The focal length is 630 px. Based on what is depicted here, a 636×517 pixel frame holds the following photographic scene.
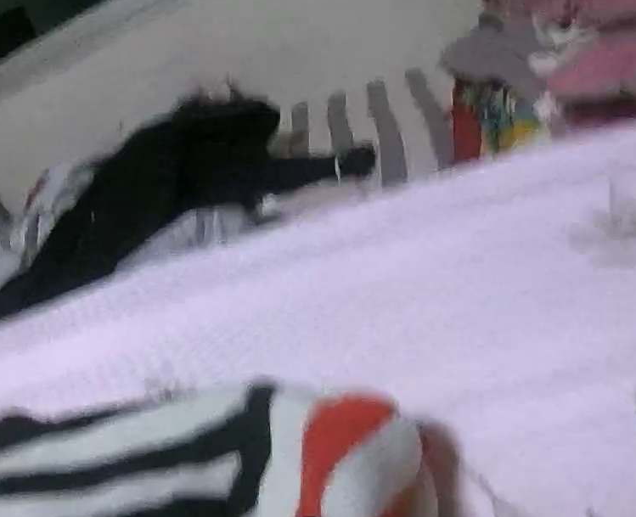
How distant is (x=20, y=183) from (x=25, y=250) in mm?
795

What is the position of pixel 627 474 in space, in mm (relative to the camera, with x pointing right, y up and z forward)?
(102, -68, 180)

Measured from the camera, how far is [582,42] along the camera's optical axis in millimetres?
750

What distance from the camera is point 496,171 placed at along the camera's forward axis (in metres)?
0.37

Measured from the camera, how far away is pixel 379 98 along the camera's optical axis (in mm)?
1527

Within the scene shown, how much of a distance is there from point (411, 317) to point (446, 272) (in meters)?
0.03

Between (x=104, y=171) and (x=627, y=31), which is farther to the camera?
(x=104, y=171)

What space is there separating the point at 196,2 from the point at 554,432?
66.65 inches

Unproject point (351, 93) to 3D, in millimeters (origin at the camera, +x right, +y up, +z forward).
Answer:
(81, 442, 1650)

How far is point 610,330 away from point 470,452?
0.260ft

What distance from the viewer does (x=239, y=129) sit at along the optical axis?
127.6 centimetres

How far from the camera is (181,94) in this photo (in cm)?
144.8

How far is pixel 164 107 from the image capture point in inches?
56.04

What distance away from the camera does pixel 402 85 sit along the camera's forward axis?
157.4 centimetres

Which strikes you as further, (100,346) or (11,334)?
(11,334)

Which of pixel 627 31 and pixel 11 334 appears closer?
pixel 11 334

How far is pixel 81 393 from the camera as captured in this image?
0.34 m

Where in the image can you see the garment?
(117,476)
